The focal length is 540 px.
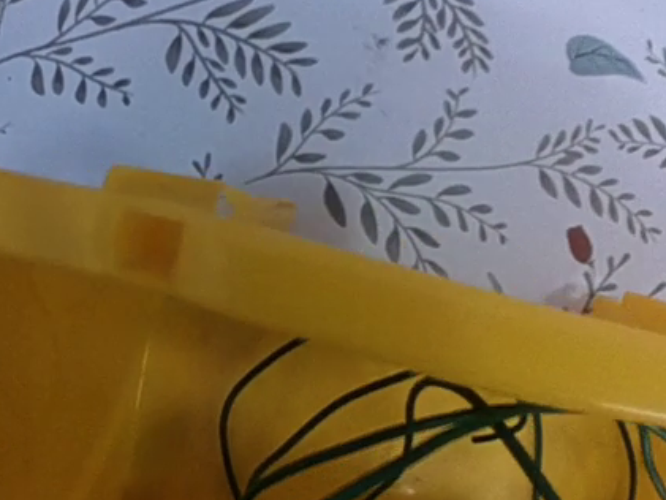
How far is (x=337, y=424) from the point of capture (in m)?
0.133

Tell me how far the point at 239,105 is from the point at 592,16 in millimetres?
96

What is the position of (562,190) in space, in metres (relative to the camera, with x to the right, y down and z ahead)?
(0.058, -0.015, 0.128)

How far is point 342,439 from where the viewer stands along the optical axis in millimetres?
133

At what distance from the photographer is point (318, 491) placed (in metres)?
0.134

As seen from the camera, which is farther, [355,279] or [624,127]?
[624,127]

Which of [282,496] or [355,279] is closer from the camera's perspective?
[355,279]

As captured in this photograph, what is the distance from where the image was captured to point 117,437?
0.129m

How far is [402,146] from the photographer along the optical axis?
5.09 inches

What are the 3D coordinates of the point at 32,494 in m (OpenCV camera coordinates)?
(-0.057, 0.048, 0.085)

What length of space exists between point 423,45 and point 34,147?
109 millimetres

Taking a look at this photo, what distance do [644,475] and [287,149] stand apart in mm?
132

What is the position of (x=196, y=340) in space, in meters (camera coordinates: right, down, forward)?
(-0.035, 0.023, 0.134)

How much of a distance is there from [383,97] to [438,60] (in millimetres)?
17

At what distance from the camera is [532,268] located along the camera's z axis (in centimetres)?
13.0

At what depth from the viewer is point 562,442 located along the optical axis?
0.131 metres

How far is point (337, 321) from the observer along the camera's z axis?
0.181ft

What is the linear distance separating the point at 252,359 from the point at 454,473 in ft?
0.203

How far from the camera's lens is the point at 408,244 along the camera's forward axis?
0.131 meters
